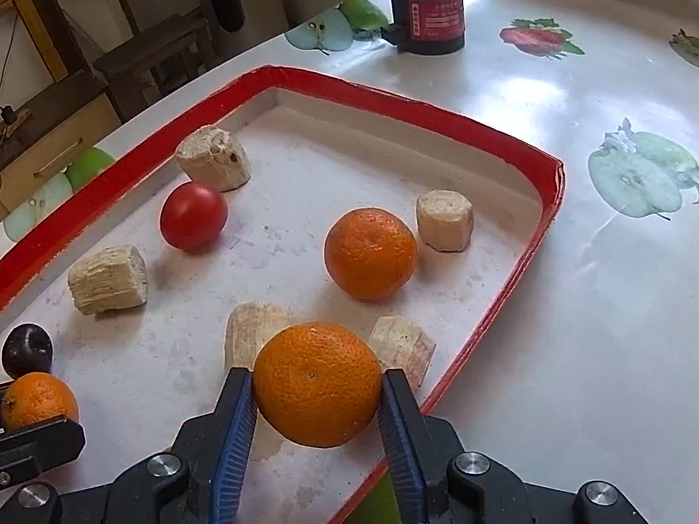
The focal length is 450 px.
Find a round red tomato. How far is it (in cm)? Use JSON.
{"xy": [192, 220], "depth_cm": 20.2}
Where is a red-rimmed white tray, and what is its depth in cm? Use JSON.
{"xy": [328, 145], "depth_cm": 25.2}
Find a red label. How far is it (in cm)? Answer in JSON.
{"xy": [436, 19], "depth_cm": 28.6}
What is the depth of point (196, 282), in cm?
20.6
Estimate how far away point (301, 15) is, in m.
1.941
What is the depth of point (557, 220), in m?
0.194
